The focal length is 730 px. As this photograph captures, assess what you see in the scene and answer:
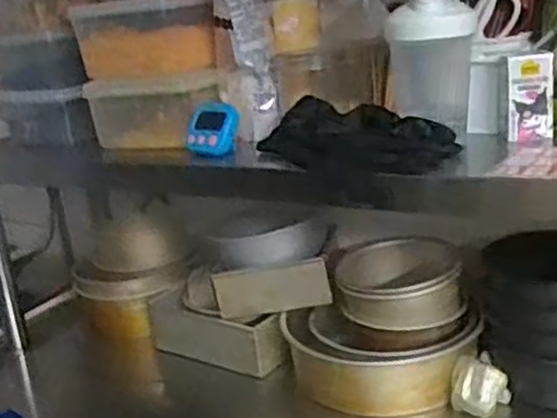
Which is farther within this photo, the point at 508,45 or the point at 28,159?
the point at 28,159

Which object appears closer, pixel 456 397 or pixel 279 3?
pixel 456 397

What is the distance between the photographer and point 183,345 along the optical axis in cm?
117.8

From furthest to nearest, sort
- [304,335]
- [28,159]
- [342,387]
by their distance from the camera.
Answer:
1. [28,159]
2. [304,335]
3. [342,387]

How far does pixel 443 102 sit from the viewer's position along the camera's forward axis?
30.48 inches

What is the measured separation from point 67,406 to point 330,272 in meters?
0.651

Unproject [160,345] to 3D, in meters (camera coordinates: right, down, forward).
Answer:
(-0.189, 0.218, 1.156)

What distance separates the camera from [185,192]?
1157 millimetres

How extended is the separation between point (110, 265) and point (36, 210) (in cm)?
19.8

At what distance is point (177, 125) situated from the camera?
88.6 cm

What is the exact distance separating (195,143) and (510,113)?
13.83 inches

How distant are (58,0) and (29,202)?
0.477 metres

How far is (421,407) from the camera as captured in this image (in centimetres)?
85.5

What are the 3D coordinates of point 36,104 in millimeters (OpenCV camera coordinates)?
(-339, -146, 1020)

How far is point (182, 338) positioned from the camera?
3.852ft

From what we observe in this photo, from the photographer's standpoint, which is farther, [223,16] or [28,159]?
[28,159]

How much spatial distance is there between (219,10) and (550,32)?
1.192 ft

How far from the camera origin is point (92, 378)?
1.338m

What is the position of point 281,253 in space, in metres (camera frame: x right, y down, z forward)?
(0.004, 0.060, 0.972)

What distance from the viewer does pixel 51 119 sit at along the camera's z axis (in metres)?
1.042

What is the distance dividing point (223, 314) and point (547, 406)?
1.367ft

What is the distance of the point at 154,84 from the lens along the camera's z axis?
884 mm

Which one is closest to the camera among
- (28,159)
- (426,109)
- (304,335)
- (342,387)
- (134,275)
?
(426,109)
